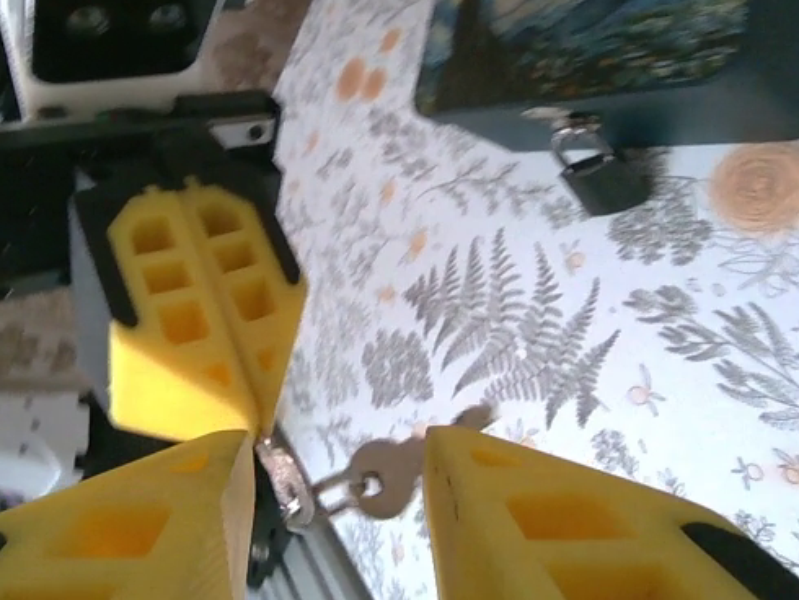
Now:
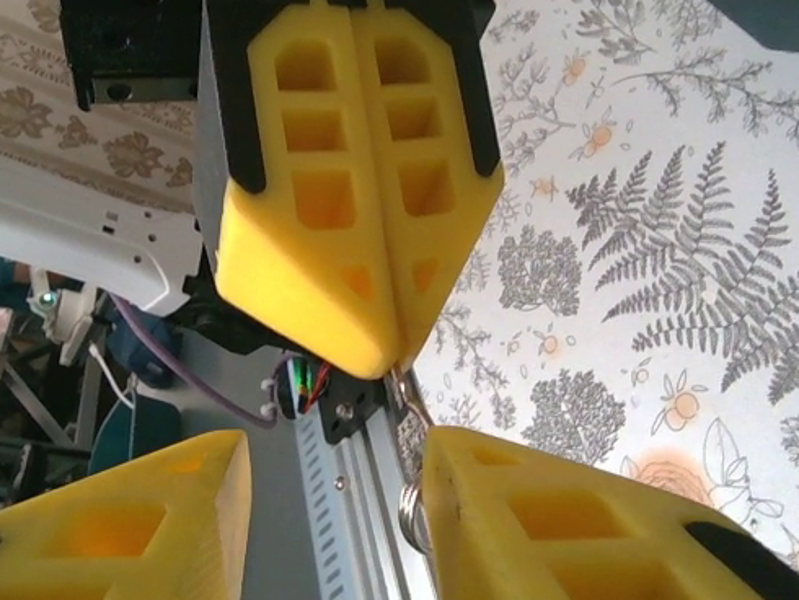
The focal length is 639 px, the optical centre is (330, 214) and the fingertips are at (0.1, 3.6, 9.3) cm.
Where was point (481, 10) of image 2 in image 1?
[269, 177]
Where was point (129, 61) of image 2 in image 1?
[9, 263]
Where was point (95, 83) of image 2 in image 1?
out of view
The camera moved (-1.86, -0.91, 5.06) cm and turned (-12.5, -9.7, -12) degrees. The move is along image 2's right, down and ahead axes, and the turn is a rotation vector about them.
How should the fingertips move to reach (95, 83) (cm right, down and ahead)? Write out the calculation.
Match in image 1: out of view, so can't triangulate
Depth ≈ 15.1 cm
Right of the camera = (x − centre x) × depth / focal length = (95 − 330) × 15.1 / 639 = -5.6 cm
Down from the camera = (y − centre y) × depth / focal length = (83 − 214) × 15.1 / 639 = -3.1 cm
From the fingertips = (right, down, depth) − fingertips = (-5.6, -3.1, 15.1) − (0.1, 3.6, 9.3) = (-5.7, -6.7, 5.8) cm
Between the fingers? no
